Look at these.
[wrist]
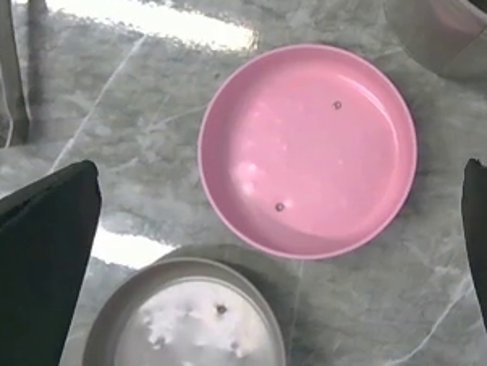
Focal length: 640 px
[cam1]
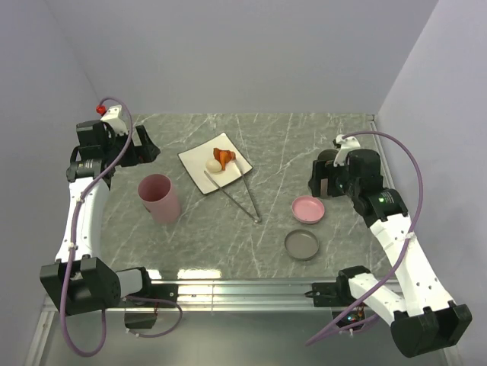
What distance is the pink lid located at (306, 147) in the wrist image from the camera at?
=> about 352 millimeters
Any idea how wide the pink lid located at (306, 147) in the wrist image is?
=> about 113 millimeters
